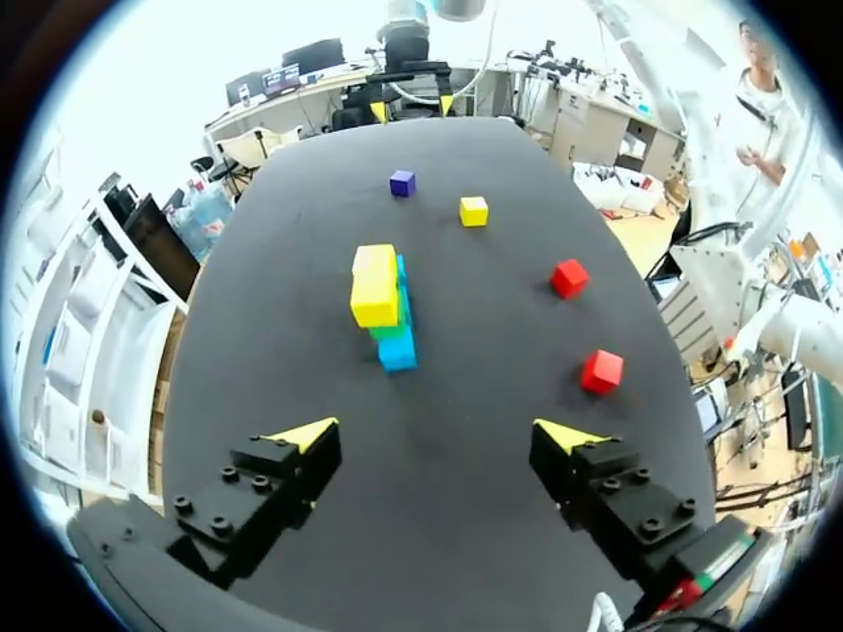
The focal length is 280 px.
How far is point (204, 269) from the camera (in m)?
0.348
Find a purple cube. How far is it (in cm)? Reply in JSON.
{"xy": [402, 183], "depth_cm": 38.2}
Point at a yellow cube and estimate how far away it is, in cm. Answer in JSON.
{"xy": [373, 290], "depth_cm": 19.8}
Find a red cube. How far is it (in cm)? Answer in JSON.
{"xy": [603, 368], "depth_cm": 22.6}
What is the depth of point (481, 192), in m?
0.410
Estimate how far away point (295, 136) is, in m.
1.454
